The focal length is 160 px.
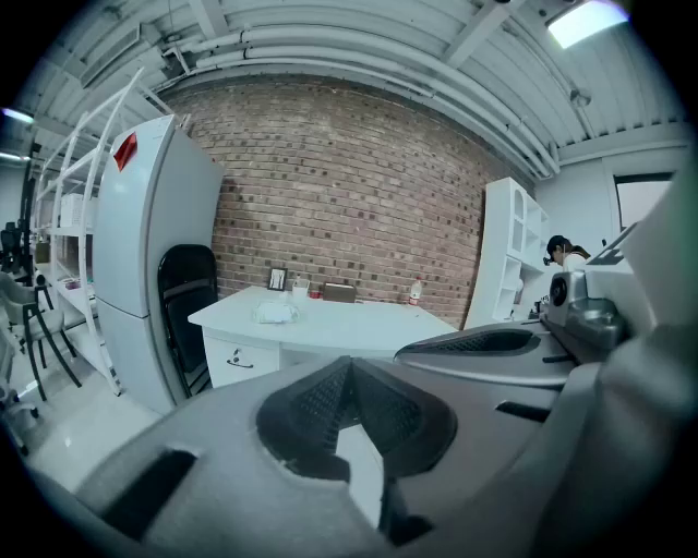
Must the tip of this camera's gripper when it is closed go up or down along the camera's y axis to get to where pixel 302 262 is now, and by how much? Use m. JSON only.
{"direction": "up", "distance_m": 0.151}

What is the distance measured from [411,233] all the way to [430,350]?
120.2 centimetres

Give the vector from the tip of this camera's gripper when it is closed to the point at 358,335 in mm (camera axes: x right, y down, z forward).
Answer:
(29, 172, 502)

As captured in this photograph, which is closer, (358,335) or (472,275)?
(358,335)

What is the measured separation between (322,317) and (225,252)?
84.0 centimetres

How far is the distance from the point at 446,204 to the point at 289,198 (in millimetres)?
1209

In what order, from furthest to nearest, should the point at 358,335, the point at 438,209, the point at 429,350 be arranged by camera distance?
the point at 438,209
the point at 358,335
the point at 429,350

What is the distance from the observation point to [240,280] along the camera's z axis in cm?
100.7

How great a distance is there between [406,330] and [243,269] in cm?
105.6

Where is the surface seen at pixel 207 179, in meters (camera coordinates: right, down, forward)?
(-0.806, -0.559, 0.684)

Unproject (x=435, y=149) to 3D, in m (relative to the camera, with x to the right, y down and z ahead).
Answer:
(0.738, -1.082, 1.096)

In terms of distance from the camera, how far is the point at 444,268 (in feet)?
4.068

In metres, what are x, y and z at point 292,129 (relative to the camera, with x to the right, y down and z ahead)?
(-0.400, -1.060, 0.908)

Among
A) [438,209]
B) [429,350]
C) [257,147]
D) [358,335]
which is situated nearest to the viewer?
[429,350]

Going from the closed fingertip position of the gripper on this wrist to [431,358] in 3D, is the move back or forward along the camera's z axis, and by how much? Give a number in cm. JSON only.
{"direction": "back", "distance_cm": 3.1}

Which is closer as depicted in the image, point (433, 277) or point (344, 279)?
point (344, 279)

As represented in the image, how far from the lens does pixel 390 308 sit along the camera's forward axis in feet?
3.371

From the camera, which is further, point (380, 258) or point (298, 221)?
point (380, 258)

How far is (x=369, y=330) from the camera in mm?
667

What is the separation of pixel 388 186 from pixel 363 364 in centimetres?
124.0

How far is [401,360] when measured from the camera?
0.095m

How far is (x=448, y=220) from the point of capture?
3.911 feet

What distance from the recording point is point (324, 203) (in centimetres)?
102.8

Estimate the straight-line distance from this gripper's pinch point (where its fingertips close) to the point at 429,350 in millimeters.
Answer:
47

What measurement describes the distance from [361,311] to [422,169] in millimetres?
1179

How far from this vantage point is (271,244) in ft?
3.316

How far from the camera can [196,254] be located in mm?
692
